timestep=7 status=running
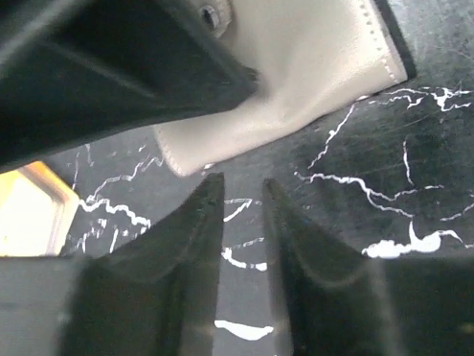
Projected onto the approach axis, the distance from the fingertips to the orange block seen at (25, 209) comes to 4.1 cm.
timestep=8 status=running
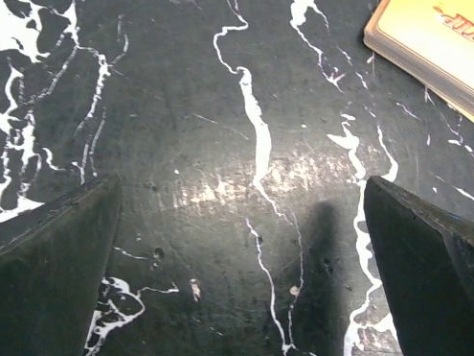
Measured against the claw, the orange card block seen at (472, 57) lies right.
